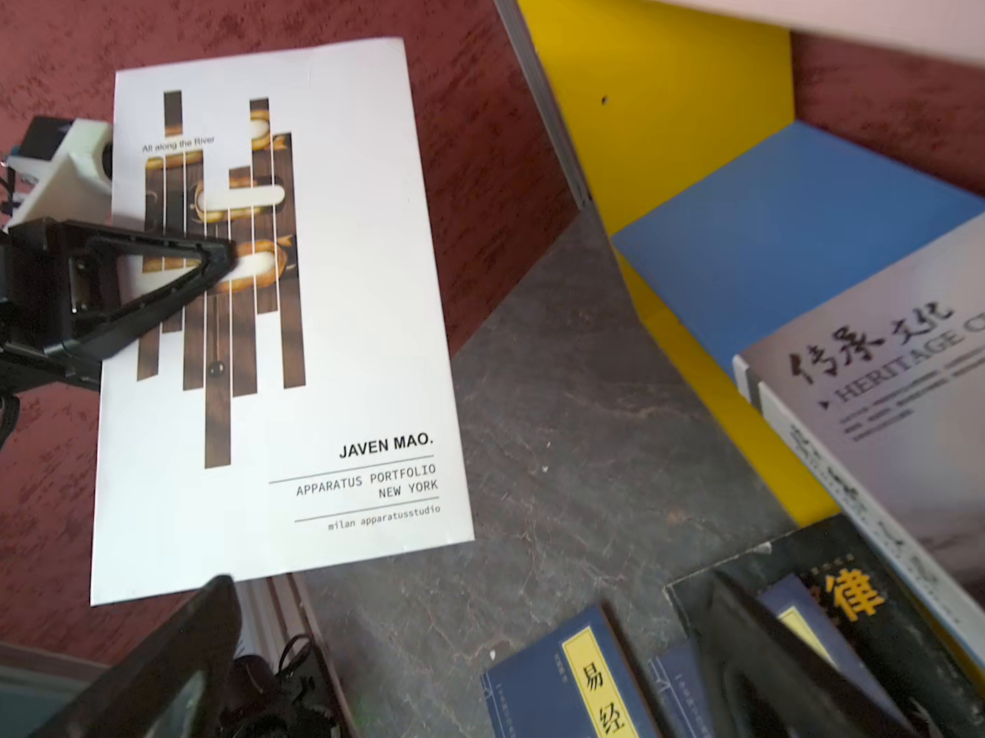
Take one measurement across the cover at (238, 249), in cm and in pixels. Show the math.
True size ≈ 27.0 cm
Edge pixels: (212, 60), (283, 572)
Size in the image = √((283 - 212)² + (572 - 60)²) = 517 px
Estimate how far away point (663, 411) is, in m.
0.51
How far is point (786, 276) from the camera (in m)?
0.36
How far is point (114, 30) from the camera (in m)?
0.46
